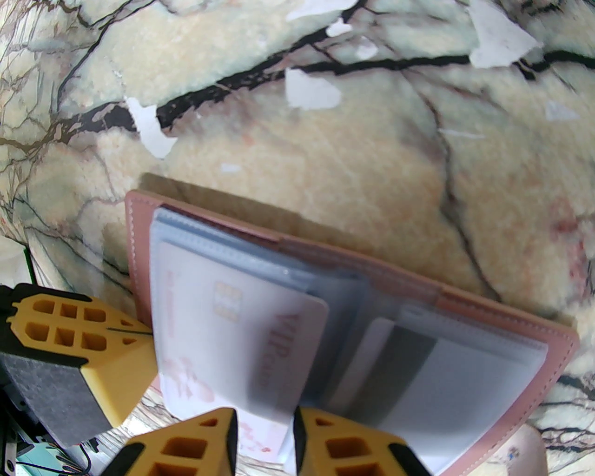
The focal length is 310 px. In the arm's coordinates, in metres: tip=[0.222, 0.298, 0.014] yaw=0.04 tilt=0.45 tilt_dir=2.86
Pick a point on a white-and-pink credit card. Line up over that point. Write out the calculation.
White-and-pink credit card: pixel (278, 333)
Spot straight below the gripper: (276, 394)
Offset right in the image ~ 0.000 m
Offset up in the image ~ 0.024 m
Image right, in the arm's axes = (cos(yaw), sin(yaw)) = (cos(0.04), sin(0.04)) = (0.999, 0.040)
Image up, in the arm's axes = (-sin(yaw), cos(yaw)) = (-0.040, 0.999)
Move = offset right * image right + offset up * image up = 0.000 * (0.999, 0.040) + 0.024 * (-0.040, 0.999) = (-0.001, 0.024) m
Target = tip + move = (0.222, 0.298) + (-0.001, 0.024) = (0.221, 0.322) m
Length of the move = sqrt((-0.001)**2 + 0.024**2) = 0.024 m
Lined up already (within 0.02 m)? 0.024 >= 0.02, so no
